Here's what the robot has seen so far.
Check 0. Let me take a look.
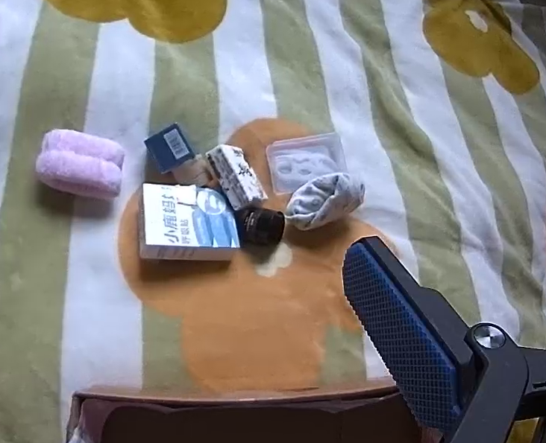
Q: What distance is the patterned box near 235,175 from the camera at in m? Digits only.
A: 0.418
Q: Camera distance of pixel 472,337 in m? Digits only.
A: 0.084
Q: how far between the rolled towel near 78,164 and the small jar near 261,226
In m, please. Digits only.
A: 0.174
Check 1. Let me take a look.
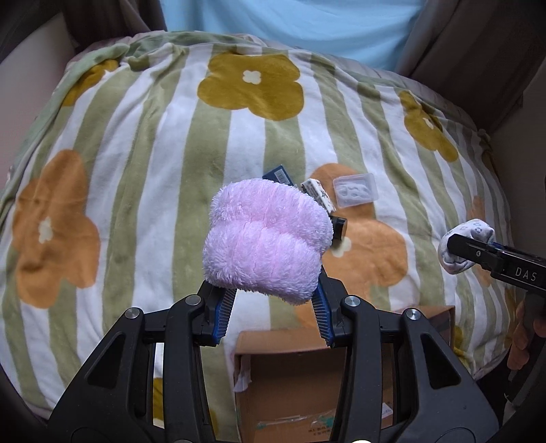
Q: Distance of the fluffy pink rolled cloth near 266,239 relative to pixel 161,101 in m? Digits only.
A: 0.432
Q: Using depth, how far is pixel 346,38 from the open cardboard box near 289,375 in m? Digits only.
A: 1.106
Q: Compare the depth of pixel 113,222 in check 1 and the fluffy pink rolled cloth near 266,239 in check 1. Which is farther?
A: pixel 113,222 in check 1
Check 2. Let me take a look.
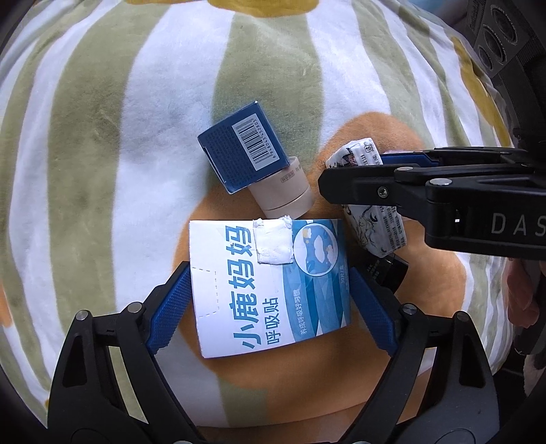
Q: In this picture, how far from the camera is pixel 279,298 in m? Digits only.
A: 0.094
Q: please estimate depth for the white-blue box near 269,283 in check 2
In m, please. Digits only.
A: 0.095
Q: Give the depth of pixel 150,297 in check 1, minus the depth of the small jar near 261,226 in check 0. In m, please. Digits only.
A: -0.175
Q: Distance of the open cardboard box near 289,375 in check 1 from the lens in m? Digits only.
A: 0.233
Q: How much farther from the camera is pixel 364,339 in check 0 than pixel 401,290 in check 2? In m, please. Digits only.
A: 0.302
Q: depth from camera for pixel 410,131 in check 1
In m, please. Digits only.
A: 0.466
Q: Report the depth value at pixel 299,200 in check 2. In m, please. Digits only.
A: 0.110
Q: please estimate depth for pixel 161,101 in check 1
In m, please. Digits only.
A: 0.354
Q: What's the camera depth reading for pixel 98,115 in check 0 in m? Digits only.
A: 0.424
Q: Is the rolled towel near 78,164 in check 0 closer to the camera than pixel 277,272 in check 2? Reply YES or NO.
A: NO
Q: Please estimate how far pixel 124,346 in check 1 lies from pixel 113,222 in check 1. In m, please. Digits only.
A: 0.301
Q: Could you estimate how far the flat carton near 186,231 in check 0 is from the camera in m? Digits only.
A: 0.393
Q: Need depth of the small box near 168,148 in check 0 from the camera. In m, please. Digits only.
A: 0.419
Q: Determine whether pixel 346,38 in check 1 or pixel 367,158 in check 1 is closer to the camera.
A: pixel 367,158 in check 1
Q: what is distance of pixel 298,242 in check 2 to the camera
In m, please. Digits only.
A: 0.105
